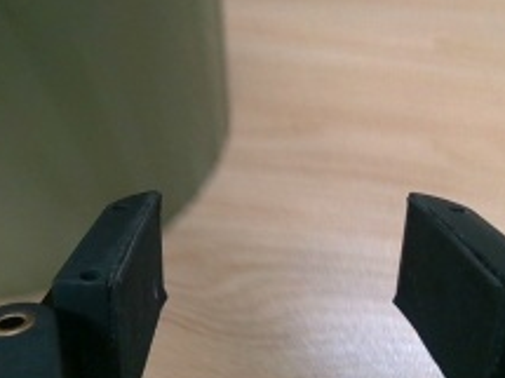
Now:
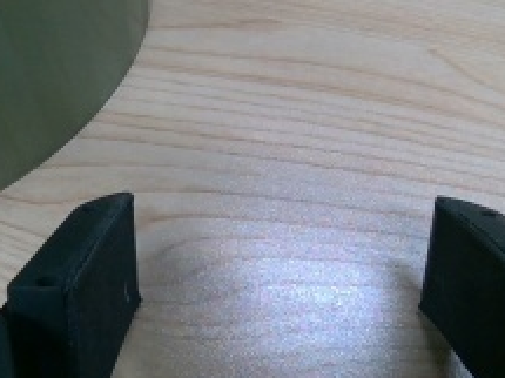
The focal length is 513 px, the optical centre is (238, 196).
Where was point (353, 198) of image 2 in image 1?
[371, 252]
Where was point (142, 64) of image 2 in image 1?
[222, 162]
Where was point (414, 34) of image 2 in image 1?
[421, 129]
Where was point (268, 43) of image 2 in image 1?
[313, 142]
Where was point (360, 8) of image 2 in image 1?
[381, 112]
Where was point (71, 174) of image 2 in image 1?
[179, 239]
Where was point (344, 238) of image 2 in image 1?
[363, 280]
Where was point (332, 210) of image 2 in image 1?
[355, 260]
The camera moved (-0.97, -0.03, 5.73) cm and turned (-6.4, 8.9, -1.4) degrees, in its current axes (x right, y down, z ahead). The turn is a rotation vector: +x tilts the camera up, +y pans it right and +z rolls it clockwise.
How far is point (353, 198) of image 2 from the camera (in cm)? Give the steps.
Match in image 1: (371, 252)
Lens distortion: small
Without the rotation = (371, 252) rotated by (6.4, -8.9, 1.4) degrees = (287, 196)
Disparity in x = 287 − 353 = -66 px
Pixels from centre = 287 − 238 = 49 px
Depth = (focal length × move right − pixels from centre × move ahead) / disparity = (513 × (-0.97) − 49 × 5.73) / (-66) = (-497.61 − 280.77) / (-66) = -778.38 / (-66) = 11.8 cm
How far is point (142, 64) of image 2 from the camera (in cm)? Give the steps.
Match in image 1: (222, 162)
Lens distortion: small
Without the rotation = (222, 162) rotated by (6.4, -8.9, 1.4) degrees = (142, 101)
Disparity in y = 101 − 64 = 37 px
Pixels from centre = 101 − 196 = -95 px
Depth = (focal length × move down − pixels from centre × move ahead) / disparity = (513 × (-0.03) − (-95) × 5.73) / 37 = (-15.39 − (-544.35)) / 37 = 528.96 / 37 = 14.3 cm
